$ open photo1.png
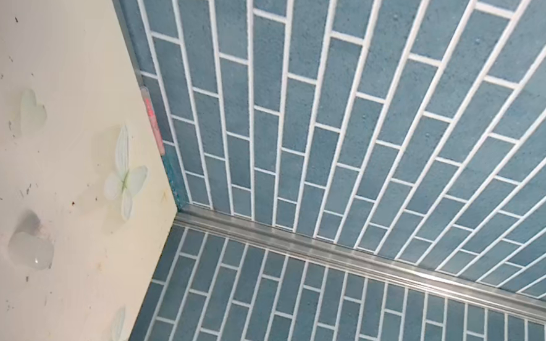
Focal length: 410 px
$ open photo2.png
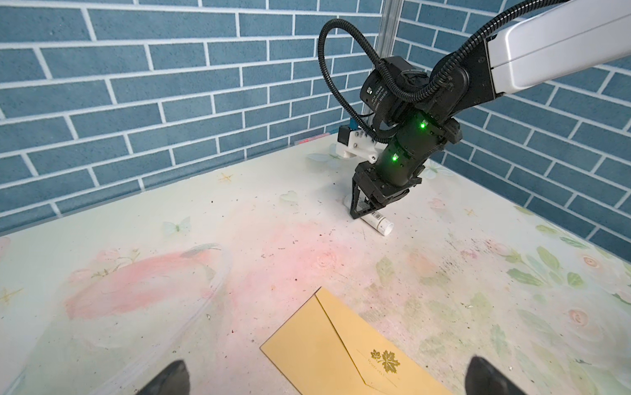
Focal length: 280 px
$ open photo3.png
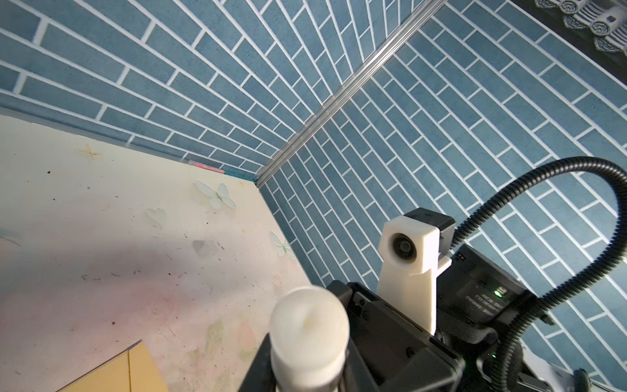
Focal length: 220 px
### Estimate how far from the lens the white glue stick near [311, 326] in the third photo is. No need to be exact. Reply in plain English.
Estimated at 65 mm.

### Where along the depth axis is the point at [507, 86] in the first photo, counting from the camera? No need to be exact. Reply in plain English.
Maybe 446 mm.

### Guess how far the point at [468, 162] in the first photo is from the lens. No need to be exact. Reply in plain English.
536 mm from the camera.

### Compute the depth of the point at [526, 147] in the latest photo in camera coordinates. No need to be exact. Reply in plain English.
The depth is 526 mm.

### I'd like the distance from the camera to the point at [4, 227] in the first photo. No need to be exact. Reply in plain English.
Estimated at 353 mm.

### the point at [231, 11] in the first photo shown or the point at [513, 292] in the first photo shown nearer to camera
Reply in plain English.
The point at [231, 11] in the first photo shown is closest.

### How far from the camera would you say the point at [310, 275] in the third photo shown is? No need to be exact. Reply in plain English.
Around 756 mm.

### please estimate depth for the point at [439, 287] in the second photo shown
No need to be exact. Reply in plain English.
Maybe 403 mm.

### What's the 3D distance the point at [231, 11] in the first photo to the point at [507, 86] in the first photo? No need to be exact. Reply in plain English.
About 297 mm apart.

